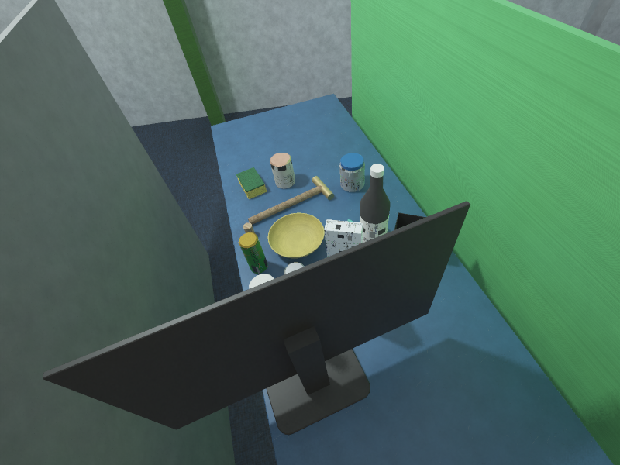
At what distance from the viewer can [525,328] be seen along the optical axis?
877 mm

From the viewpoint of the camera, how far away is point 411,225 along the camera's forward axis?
17.45 inches

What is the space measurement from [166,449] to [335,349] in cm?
61.1

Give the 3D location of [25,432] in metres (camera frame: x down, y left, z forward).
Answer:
(0.307, 0.436, 0.498)

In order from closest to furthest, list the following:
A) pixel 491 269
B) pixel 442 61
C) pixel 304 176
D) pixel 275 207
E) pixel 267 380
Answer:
pixel 267 380 → pixel 442 61 → pixel 491 269 → pixel 275 207 → pixel 304 176

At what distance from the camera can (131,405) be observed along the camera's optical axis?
492 millimetres

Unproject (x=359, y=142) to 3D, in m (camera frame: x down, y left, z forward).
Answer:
(-0.361, -0.200, 1.299)

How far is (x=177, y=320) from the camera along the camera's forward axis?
391 mm

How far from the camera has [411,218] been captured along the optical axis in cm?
93.2

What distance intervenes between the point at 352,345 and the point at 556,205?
510 millimetres

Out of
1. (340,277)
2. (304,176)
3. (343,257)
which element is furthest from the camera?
(304,176)

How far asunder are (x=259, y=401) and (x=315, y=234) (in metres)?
0.999

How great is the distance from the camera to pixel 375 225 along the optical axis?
83.5 centimetres

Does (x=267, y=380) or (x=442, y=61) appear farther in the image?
(x=442, y=61)

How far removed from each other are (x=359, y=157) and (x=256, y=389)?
29.42 inches

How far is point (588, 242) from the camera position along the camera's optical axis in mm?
623

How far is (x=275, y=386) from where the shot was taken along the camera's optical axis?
2.435ft

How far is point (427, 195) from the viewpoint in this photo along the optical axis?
3.860 feet

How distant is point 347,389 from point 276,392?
0.527ft

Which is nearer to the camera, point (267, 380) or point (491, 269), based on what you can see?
point (267, 380)

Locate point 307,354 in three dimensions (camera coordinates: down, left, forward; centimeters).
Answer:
(20.6, 0.5, 54.8)

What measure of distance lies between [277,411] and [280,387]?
49mm
